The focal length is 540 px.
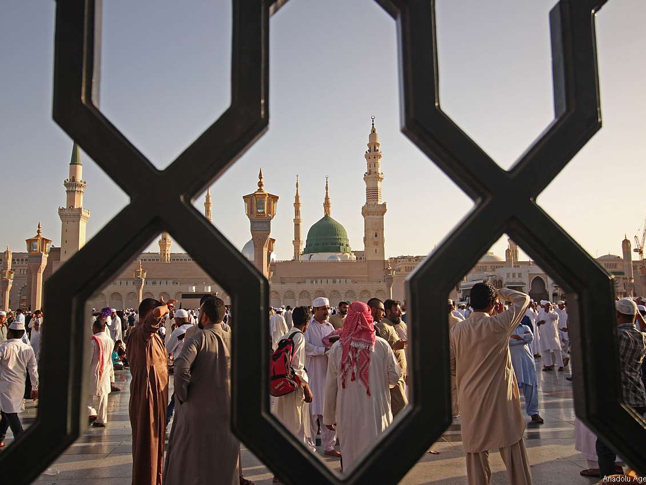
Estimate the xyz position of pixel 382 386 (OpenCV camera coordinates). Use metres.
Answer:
(0.34, 0.83, 3.11)

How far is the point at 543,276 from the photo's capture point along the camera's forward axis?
1606 inches

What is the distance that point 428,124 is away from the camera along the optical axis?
61 centimetres

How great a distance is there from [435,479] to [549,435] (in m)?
1.67

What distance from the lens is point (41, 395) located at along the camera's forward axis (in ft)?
1.76

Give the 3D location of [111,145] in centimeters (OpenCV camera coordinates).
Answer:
(-23, -11, 58)

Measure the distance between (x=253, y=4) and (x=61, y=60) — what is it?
0.23 m

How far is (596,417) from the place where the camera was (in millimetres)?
587

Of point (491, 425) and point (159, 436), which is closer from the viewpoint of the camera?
point (491, 425)

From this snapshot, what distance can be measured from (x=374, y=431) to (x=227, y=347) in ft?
3.13

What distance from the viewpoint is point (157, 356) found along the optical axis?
3.39 meters

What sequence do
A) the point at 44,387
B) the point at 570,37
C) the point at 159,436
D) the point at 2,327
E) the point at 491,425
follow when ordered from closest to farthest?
the point at 44,387
the point at 570,37
the point at 491,425
the point at 159,436
the point at 2,327

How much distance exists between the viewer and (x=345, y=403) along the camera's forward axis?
307 centimetres

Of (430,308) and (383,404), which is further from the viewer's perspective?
(383,404)

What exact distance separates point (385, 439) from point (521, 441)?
8.37ft

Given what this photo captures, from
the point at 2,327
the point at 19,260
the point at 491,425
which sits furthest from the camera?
the point at 19,260

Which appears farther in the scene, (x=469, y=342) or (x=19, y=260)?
(x=19, y=260)

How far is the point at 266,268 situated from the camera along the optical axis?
29.1m

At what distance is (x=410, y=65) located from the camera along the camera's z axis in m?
0.63

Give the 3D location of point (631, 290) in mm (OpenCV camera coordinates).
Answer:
(18466, 2853, 32296)

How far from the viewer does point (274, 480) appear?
11.8 feet

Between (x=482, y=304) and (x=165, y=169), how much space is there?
2.55 meters

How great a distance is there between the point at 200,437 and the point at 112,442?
8.40 feet
